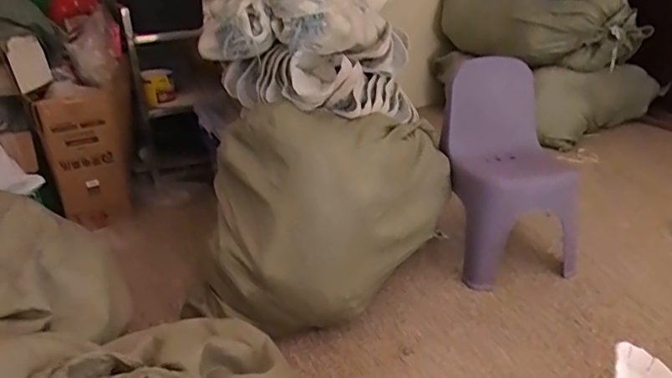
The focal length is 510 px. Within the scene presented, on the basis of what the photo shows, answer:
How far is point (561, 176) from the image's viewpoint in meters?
1.384

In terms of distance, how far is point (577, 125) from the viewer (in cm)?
215.5

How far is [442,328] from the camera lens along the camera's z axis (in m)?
1.285

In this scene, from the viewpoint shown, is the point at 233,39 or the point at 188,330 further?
the point at 233,39

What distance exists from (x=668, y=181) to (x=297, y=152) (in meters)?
1.559

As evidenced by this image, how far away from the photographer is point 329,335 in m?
1.273

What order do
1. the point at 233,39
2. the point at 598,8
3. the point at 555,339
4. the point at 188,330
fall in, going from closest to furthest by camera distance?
the point at 188,330 → the point at 233,39 → the point at 555,339 → the point at 598,8

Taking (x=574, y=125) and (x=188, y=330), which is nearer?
(x=188, y=330)

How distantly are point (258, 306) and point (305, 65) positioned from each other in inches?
23.29

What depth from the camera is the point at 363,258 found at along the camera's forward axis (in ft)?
3.865

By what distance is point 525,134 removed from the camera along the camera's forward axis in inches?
56.62

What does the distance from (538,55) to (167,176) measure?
160.3 cm

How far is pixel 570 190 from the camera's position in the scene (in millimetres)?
1376

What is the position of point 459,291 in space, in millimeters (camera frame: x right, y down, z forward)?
(341, 283, 1399)

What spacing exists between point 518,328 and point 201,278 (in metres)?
0.807

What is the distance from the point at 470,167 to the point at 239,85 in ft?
2.279

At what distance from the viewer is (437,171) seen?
4.476 feet

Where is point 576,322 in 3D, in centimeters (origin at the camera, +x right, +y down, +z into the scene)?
(62.3, 34.5, 131.2)

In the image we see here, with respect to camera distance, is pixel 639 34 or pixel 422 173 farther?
pixel 639 34

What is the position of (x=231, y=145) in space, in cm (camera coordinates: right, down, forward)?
(-23.9, -10.1, 116.5)

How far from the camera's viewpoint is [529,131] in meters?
1.437

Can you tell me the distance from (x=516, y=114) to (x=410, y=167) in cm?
41.3

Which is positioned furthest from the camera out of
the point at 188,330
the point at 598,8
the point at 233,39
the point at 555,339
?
the point at 598,8
